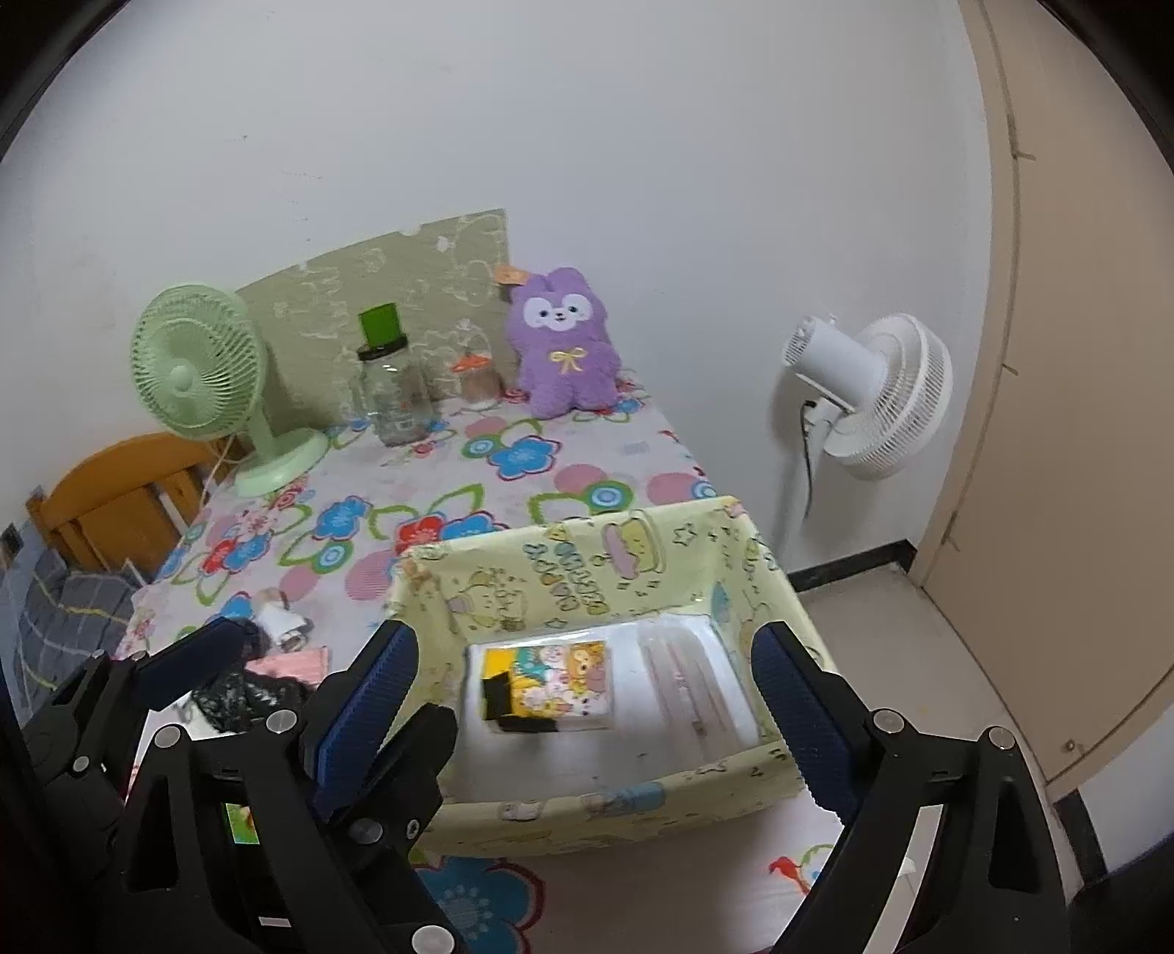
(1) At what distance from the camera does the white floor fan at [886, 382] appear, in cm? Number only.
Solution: 55.1
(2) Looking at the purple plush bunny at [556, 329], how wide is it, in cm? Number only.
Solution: 12.2
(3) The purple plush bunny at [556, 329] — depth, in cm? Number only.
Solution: 55.7
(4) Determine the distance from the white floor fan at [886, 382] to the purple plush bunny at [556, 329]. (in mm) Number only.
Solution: 492
